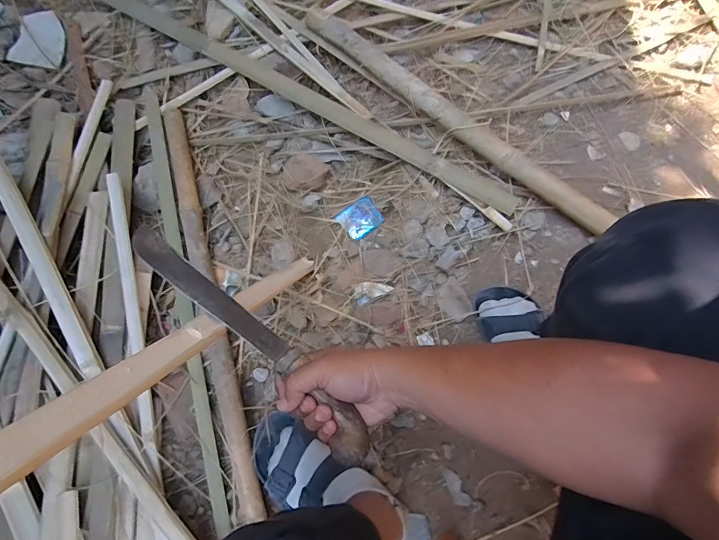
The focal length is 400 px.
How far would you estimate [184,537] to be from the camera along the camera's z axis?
0.59m

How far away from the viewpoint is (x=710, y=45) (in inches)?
29.55

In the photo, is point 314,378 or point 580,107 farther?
point 580,107

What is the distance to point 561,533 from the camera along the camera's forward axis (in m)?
0.39

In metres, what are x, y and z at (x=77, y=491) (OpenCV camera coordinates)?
(-0.411, 0.323, 0.590)

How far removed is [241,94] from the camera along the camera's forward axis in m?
0.78

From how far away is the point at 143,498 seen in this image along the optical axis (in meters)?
0.60

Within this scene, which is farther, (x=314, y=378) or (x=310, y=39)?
(x=310, y=39)

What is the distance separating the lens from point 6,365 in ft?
2.08

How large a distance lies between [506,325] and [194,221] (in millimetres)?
548

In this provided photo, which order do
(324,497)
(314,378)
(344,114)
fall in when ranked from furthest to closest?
(344,114)
(324,497)
(314,378)

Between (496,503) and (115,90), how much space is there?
3.193 feet

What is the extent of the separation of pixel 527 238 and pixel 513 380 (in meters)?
0.49

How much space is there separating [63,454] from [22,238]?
335 millimetres

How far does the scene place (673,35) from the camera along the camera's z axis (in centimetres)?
75.4

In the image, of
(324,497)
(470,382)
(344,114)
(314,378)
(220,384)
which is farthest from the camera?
(344,114)

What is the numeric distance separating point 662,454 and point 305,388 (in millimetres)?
271

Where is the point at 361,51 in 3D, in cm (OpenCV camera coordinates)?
(0.4, -38.6, 71.2)

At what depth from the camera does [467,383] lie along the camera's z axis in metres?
0.32

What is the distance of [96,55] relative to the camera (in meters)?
0.76

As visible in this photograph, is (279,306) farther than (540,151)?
No

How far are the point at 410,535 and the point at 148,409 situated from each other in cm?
46.1

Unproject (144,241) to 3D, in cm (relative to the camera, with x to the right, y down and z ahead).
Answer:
(-22.9, -3.0, 43.1)
